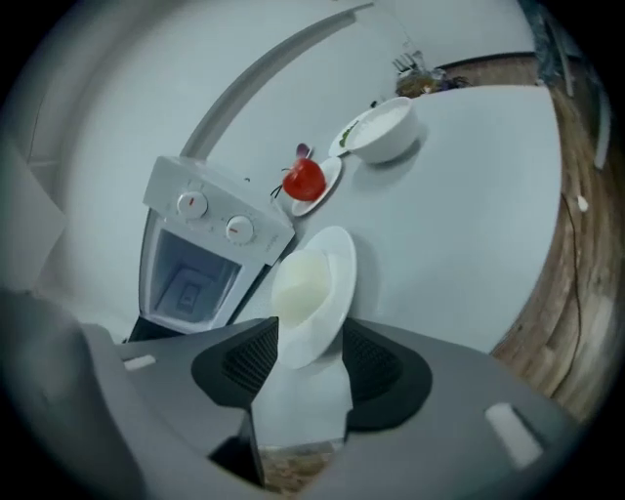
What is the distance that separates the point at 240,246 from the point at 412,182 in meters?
0.250

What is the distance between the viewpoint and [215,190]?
17.5cm

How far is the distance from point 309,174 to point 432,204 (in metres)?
0.193

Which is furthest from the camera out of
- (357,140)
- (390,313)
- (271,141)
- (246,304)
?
(271,141)

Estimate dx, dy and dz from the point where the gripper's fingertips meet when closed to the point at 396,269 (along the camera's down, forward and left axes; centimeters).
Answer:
(-3.5, 0.3, -7.7)

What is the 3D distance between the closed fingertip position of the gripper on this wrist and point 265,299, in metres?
0.180

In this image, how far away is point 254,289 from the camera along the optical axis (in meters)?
0.320

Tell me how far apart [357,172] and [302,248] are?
0.152 metres

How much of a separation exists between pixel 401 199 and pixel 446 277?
0.087m

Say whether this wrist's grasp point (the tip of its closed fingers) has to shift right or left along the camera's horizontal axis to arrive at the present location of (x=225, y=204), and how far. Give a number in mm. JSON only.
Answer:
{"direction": "left", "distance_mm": 115}

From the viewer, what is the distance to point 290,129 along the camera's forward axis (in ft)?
3.574

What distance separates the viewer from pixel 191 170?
0.504 ft

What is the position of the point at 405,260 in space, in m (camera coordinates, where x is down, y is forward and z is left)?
(0.010, 0.107, -0.076)

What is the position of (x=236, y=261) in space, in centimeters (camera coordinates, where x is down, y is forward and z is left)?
(2.7, 26.7, 14.4)

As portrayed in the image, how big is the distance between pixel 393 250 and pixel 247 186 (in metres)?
0.344

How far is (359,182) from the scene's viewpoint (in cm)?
19.7

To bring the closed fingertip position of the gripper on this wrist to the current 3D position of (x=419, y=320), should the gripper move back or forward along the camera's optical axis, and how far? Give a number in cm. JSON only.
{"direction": "back", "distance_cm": 2.7}

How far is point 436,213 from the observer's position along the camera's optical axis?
0.098m

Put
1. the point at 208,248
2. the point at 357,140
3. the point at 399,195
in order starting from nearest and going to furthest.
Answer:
the point at 399,195 → the point at 357,140 → the point at 208,248

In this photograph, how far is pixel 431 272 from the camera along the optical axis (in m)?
0.087

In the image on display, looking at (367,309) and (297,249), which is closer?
(367,309)

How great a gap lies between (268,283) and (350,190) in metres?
0.224

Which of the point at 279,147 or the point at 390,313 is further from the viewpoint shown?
the point at 279,147

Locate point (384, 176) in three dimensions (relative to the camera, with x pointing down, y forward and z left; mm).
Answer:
(-89, 162, -91)

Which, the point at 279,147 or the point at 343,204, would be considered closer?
the point at 343,204

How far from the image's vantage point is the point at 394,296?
10.2 centimetres

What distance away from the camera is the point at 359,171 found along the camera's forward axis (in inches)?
8.17
